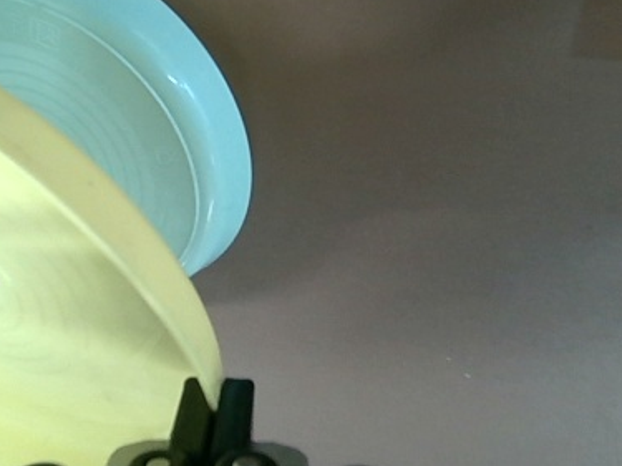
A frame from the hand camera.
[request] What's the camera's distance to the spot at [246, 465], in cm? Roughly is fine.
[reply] 12
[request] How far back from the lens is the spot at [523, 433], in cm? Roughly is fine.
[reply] 33
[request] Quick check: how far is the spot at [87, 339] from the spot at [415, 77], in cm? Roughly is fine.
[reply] 14
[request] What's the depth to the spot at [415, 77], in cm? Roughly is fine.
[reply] 22
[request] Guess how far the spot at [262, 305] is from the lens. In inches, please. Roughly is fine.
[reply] 13
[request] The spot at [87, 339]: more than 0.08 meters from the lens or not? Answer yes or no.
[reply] Yes.
